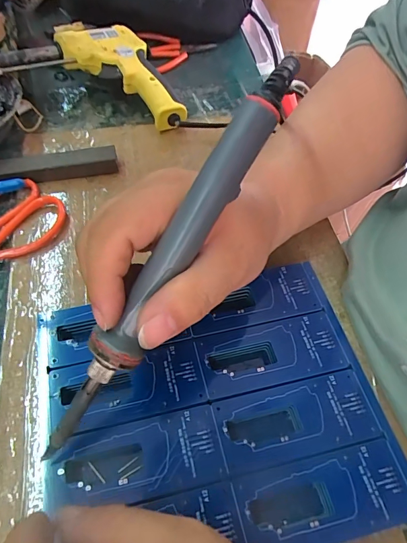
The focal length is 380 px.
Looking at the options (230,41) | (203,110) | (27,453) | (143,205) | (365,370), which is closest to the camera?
(143,205)

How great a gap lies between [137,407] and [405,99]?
29.6 centimetres

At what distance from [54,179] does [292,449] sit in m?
0.29

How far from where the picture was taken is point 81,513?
156mm

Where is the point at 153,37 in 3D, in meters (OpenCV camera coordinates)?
(-0.061, -0.283, 0.466)

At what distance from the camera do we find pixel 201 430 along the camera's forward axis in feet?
0.69

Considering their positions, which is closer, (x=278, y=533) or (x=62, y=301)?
(x=278, y=533)

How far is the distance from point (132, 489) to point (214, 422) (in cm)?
5.6

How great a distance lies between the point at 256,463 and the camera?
202 millimetres

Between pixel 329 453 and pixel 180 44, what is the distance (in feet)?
1.51

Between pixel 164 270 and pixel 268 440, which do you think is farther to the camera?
pixel 268 440

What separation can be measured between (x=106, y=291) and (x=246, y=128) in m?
0.09

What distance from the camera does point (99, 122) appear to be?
0.39m

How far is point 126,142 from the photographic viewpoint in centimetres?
37.0

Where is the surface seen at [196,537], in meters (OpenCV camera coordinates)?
(-0.003, 0.103, 0.141)

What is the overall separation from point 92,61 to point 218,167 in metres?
0.30

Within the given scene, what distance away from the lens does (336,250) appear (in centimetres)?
30.7

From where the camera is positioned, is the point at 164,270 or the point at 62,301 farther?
the point at 62,301

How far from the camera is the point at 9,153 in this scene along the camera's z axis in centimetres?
36.1

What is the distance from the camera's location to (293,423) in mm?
214

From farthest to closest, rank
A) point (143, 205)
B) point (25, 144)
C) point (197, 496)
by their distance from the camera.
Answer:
point (25, 144), point (197, 496), point (143, 205)

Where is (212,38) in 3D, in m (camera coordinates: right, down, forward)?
(0.010, -0.282, 0.468)

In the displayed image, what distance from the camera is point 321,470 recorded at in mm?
201
